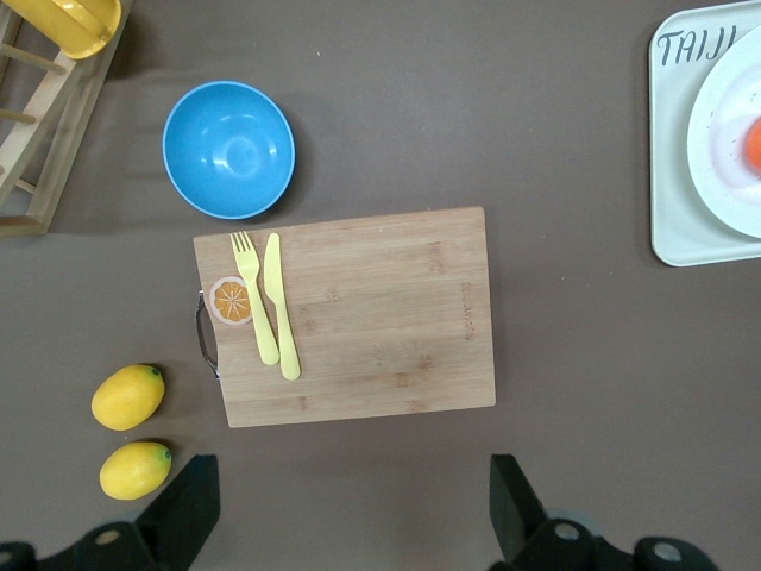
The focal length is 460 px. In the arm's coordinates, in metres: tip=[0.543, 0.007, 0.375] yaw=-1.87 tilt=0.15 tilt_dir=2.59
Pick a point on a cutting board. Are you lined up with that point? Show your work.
Cutting board: pixel (387, 292)
Where the gripper would land: (387, 269)
Gap right in the image ≈ -0.001 m
Gap up in the image ≈ -0.027 m
Image right, in the arm's axes = (cos(yaw), sin(yaw)) = (cos(-1.87), sin(-1.87)) = (-0.295, -0.956)
Image up, in the arm's axes = (-sin(yaw), cos(yaw)) = (0.956, -0.295)
Move = gap right × image right + gap up × image up = -0.001 × (-0.295, -0.956) + (-0.027) × (0.956, -0.295) = (-0.026, 0.009) m
Goal = tip + move = (0.543, 0.007) + (-0.026, 0.009) = (0.517, 0.016) m
Distance to move = √((-0.026)² + 0.009²) = 0.028 m
Lined up (within 0.02 m)? 0.028 ≥ 0.02, so no
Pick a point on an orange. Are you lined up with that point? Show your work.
Orange: pixel (228, 296)
Where the gripper would land: (387, 269)
Gap right in the image ≈ -0.184 m
Gap up in the image ≈ -0.030 m
Image right, in the arm's axes = (cos(yaw), sin(yaw)) = (cos(-1.87), sin(-1.87)) = (-0.295, -0.956)
Image up, in the arm's axes = (-sin(yaw), cos(yaw)) = (0.956, -0.295)
Move = gap right × image right + gap up × image up = -0.184 × (-0.295, -0.956) + (-0.030) × (0.956, -0.295) = (0.026, 0.185) m
Goal = tip + move = (0.543, 0.007) + (0.026, 0.185) = (0.569, 0.192) m
Distance to move = √(0.026² + 0.185²) = 0.187 m
Lined up (within 0.02 m)? 0.187 ≥ 0.02, so no
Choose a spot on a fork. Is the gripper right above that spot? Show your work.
Fork: pixel (244, 250)
Where the gripper would land: (387, 269)
Gap right in the image ≈ -0.162 m
Gap up in the image ≈ 0.024 m
Image right, in the arm's axes = (cos(yaw), sin(yaw)) = (cos(-1.87), sin(-1.87)) = (-0.295, -0.956)
Image up, in the arm's axes = (-sin(yaw), cos(yaw)) = (0.956, -0.295)
Move = gap right × image right + gap up × image up = -0.162 × (-0.295, -0.956) + 0.024 × (0.956, -0.295) = (0.071, 0.148) m
Goal = tip + move = (0.543, 0.007) + (0.071, 0.148) = (0.614, 0.155) m
Distance to move = √(0.071² + 0.148²) = 0.164 m
Lined up (within 0.02 m)? 0.164 ≥ 0.02, so no
